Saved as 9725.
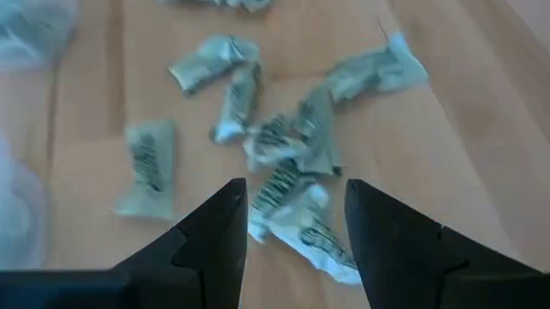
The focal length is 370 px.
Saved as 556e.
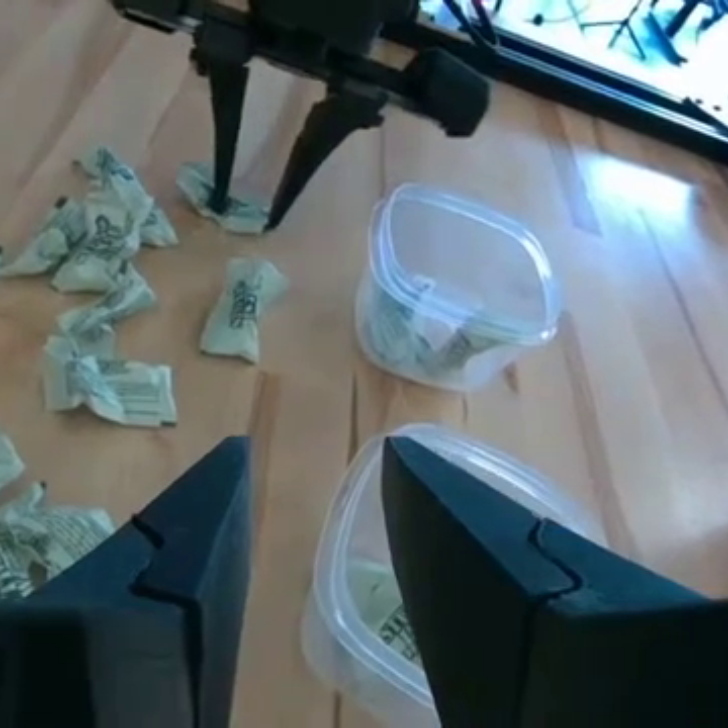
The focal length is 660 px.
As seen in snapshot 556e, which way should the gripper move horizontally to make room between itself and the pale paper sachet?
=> right
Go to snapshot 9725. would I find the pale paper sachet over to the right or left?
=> left
